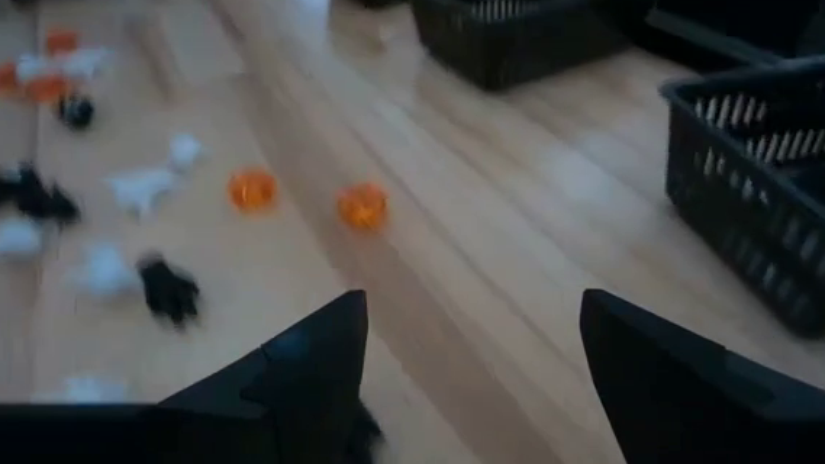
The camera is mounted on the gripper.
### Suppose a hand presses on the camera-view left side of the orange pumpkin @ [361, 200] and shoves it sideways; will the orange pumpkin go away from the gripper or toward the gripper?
toward the gripper

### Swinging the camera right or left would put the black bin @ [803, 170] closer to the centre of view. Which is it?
right

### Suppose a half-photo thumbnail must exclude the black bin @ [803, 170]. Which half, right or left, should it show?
left

